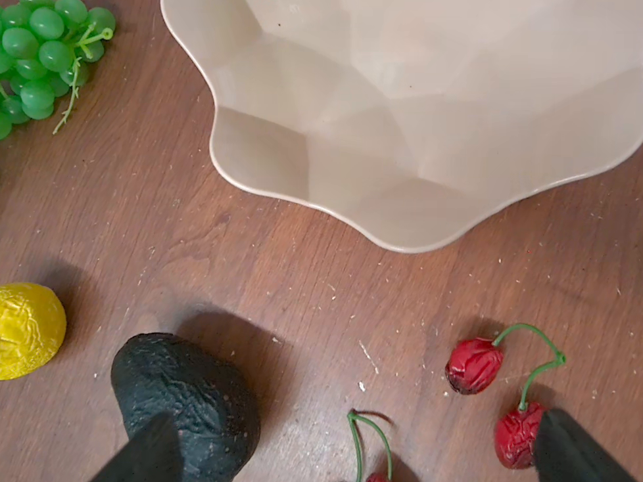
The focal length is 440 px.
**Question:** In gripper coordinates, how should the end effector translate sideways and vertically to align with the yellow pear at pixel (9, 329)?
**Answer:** 7.9 inches left, then 3.9 inches down

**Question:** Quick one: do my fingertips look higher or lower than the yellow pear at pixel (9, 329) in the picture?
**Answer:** lower

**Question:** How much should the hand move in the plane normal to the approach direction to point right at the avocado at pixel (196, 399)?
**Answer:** 3.1 inches left, then 3.9 inches down

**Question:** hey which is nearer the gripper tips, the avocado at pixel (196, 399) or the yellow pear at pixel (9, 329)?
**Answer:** avocado

